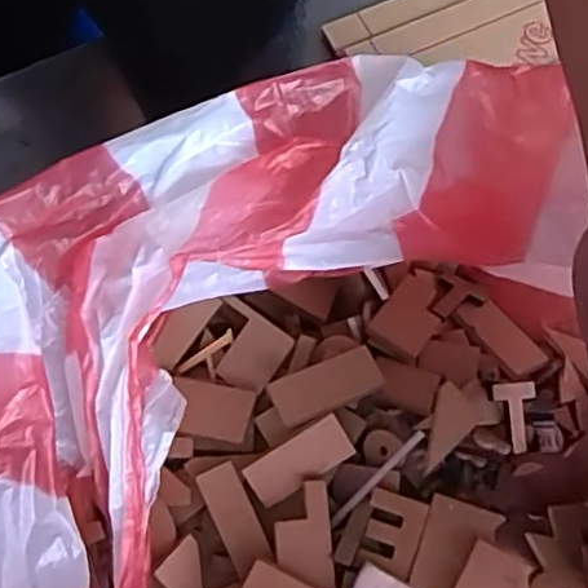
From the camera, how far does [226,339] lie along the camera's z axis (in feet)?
0.960

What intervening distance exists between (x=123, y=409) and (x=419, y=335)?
120 mm

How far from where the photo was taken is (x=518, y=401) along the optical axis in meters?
0.276

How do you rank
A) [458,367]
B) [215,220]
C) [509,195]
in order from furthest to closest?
[458,367]
[509,195]
[215,220]

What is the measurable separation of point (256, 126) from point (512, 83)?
8.9 cm

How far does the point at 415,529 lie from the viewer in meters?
0.263

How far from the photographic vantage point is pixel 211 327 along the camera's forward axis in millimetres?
295

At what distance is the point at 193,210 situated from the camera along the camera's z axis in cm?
23.4

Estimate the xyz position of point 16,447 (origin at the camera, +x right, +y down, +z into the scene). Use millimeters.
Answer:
(-87, 48, 230)

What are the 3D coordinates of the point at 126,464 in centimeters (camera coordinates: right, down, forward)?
(-5.3, 5.4, 23.3)

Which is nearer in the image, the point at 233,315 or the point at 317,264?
the point at 317,264

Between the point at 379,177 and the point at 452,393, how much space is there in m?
0.088

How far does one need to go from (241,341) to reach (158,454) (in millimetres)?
63

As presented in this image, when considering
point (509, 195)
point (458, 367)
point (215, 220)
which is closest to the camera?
point (215, 220)

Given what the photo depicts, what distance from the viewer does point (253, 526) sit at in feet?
0.864

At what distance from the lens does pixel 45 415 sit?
0.232 meters

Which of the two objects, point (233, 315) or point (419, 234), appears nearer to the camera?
point (419, 234)

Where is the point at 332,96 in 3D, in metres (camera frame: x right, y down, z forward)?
(0.013, -0.065, 0.247)

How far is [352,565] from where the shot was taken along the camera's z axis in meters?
0.261

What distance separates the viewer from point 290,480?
269mm

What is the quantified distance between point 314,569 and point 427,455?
58mm

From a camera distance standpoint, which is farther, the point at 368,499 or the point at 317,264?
the point at 368,499

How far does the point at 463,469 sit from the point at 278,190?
12.7cm
